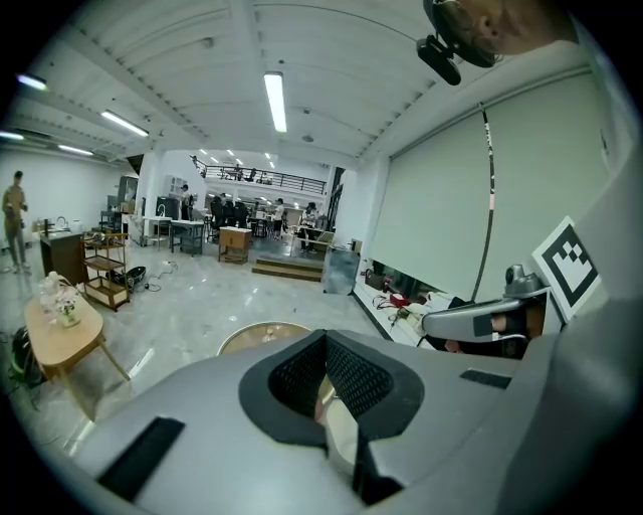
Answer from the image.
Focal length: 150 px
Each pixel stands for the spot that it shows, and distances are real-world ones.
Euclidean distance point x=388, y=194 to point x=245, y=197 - 504 centimeters.
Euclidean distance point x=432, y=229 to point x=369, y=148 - 209 centimeters.
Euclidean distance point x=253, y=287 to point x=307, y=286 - 94 centimeters.
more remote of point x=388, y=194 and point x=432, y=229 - Point x=388, y=194.
